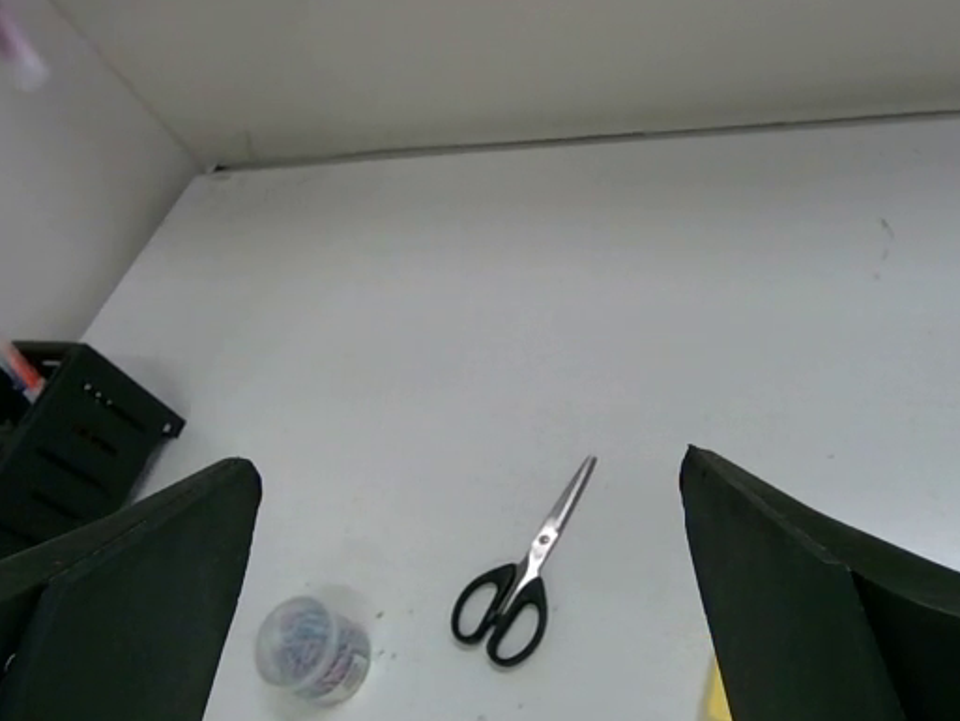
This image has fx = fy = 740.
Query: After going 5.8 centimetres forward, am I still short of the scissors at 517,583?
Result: Yes
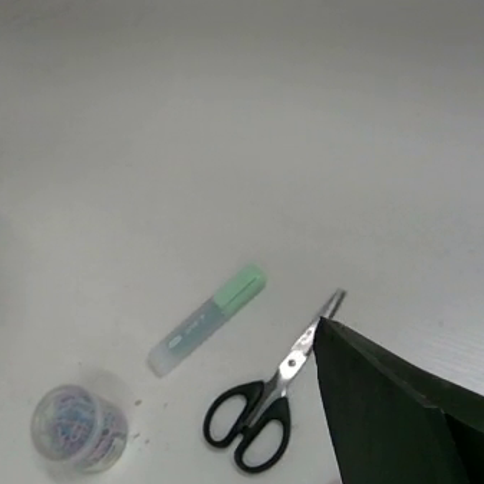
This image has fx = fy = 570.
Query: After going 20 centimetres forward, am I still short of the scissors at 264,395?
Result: No
